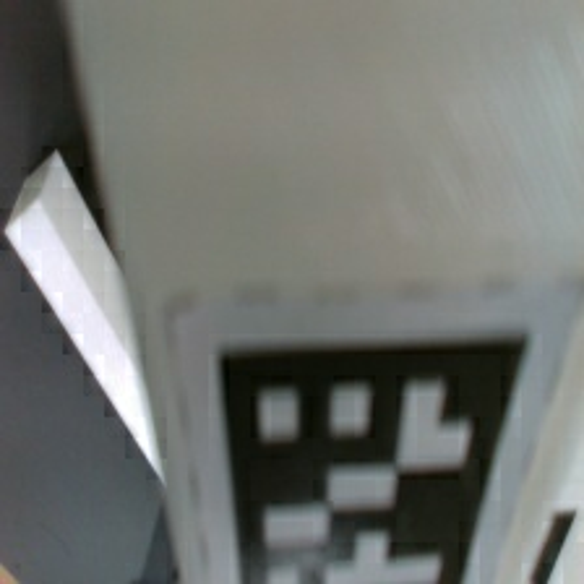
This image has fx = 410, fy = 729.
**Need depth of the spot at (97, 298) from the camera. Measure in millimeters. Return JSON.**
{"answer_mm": 220}

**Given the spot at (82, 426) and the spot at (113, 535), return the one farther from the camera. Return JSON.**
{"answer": "spot at (113, 535)"}

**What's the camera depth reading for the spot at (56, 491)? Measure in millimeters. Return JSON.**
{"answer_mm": 310}

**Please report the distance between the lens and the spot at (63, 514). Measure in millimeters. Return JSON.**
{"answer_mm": 320}

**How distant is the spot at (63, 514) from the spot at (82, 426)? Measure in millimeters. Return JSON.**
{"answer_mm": 59}

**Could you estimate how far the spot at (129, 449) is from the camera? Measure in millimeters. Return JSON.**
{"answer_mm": 307}

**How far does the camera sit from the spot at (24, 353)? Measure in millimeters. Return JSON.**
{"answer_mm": 265}

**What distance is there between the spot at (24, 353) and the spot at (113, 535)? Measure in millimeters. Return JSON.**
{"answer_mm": 118}

